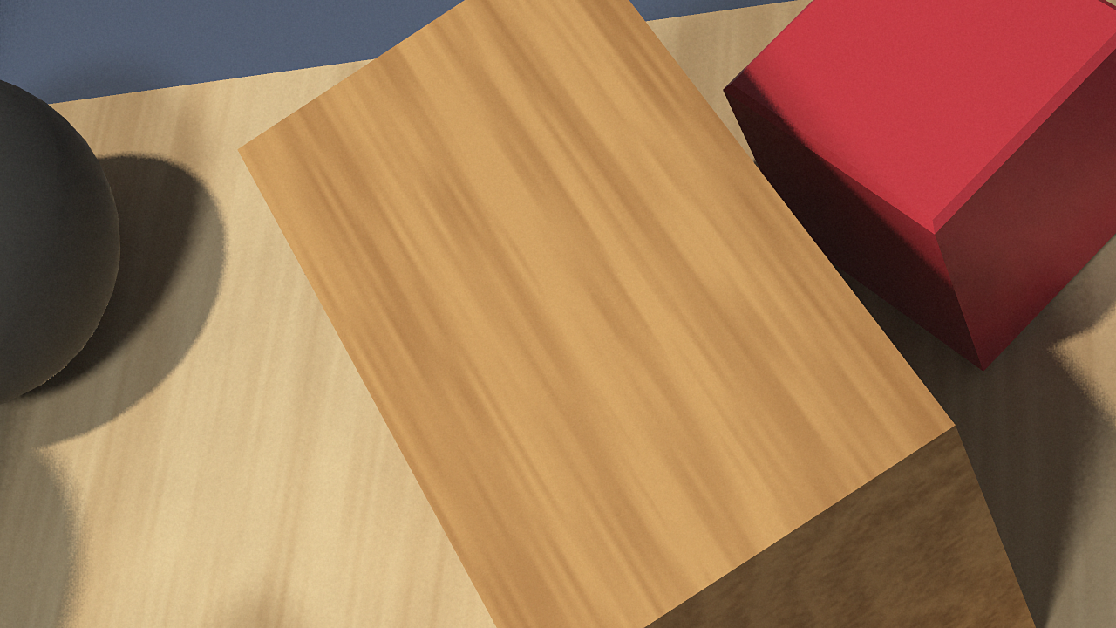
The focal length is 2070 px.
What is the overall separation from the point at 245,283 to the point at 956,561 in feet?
0.546

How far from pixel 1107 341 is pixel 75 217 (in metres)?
0.176

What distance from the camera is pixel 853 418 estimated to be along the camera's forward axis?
25.2 cm

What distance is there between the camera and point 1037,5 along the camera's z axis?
12.06 inches

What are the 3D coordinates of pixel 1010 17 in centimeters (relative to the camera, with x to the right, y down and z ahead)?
(6.7, -4.4, 30.7)

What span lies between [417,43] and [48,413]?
128mm

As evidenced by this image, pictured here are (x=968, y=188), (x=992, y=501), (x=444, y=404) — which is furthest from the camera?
(x=992, y=501)

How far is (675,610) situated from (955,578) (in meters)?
0.049

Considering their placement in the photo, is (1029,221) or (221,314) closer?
(1029,221)

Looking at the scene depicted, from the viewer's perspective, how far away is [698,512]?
25.2 centimetres

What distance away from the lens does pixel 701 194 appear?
276 mm

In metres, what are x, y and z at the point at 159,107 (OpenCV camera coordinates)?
(-0.081, -0.042, 0.421)

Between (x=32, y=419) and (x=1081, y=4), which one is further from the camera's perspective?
(x=32, y=419)

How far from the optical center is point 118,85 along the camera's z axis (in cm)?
42.9

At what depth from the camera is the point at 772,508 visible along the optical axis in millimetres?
249

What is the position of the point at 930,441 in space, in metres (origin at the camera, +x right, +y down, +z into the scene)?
(0.044, 0.015, 0.247)

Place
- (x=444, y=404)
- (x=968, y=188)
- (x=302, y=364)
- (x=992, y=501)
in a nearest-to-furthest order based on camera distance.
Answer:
(x=444, y=404), (x=968, y=188), (x=992, y=501), (x=302, y=364)

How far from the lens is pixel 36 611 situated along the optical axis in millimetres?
369

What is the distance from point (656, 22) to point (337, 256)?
0.388 ft

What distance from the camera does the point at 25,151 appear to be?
359 mm

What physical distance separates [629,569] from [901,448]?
3.6 cm

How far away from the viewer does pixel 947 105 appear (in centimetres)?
30.3
